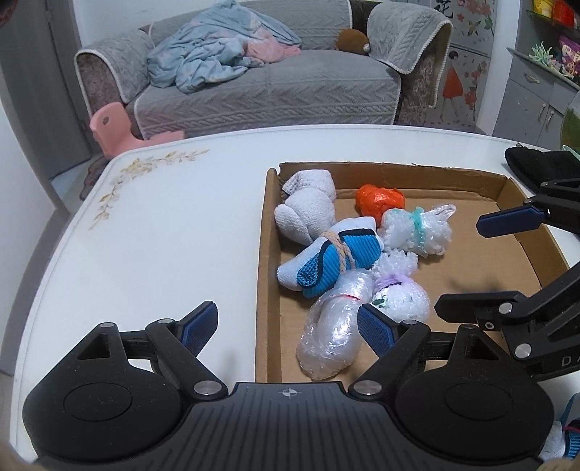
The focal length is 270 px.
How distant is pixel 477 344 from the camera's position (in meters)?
0.07

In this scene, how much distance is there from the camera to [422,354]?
8.5cm

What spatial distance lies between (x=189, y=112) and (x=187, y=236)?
913mm

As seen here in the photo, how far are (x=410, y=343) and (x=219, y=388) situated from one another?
63 millimetres

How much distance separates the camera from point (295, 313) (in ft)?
0.75

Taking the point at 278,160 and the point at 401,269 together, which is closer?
the point at 401,269

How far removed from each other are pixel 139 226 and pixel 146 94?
1.02 meters

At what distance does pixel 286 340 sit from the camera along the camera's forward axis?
0.21 m

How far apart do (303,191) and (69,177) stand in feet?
6.64

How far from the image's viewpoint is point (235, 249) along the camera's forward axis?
0.28 m

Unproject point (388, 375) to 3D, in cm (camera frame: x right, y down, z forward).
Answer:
(2.7, 3.5, 6.5)

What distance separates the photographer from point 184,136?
1.03 m

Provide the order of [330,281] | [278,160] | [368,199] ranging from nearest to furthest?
[330,281]
[368,199]
[278,160]

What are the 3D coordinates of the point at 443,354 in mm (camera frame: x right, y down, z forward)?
(57, 40, 83)

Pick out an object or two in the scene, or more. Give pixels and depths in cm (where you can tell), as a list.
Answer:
- white sock roll [306,212]: 23.7 cm
- orange plastic ball [379,199]: 25.8 cm
- crumpled blue blanket [214,62]: 91.9 cm
- red band [351,296]
- grey sofa [268,87]: 95.3 cm
- white table [152,232]: 30.5 cm

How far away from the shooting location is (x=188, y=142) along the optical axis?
442 millimetres

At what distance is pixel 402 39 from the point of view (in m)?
0.81

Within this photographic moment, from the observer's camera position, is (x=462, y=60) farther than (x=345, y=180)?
Yes
